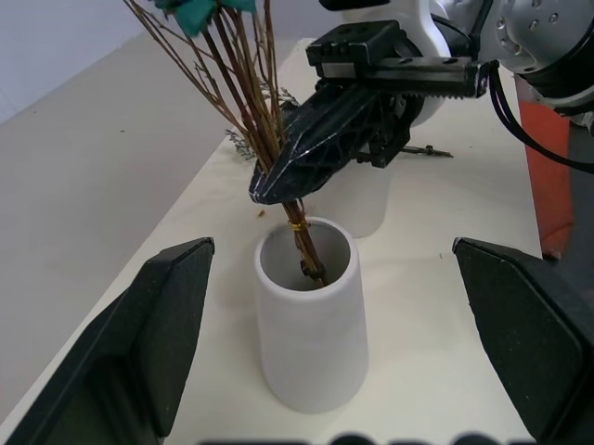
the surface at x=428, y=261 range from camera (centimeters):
34.2
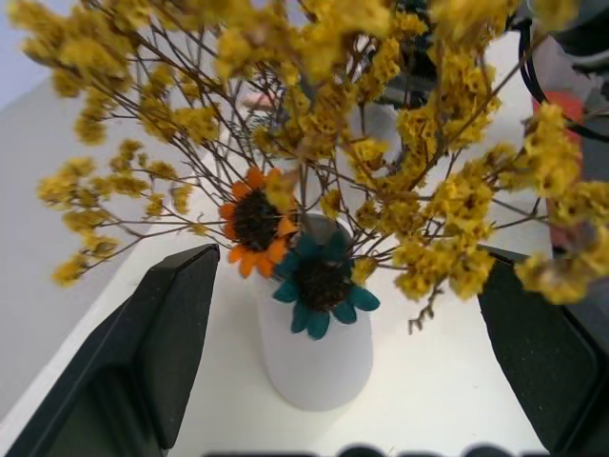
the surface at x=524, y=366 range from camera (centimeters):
7.8
